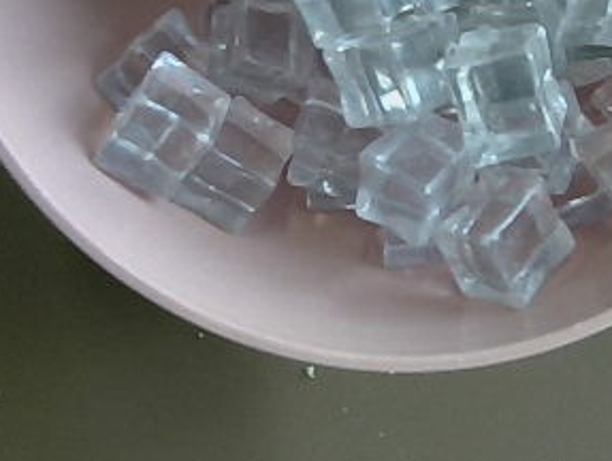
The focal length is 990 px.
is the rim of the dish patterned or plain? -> The rim is plain, with no pattern on it.
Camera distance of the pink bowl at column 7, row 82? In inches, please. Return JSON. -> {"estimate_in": 8.7}
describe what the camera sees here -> A pale pink round dish holds a pile of clear ice-like cubes on a dark greenish-brown surface.
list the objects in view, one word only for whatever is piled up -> Cubes
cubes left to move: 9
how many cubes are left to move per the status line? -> There are 9 cubes left to move.
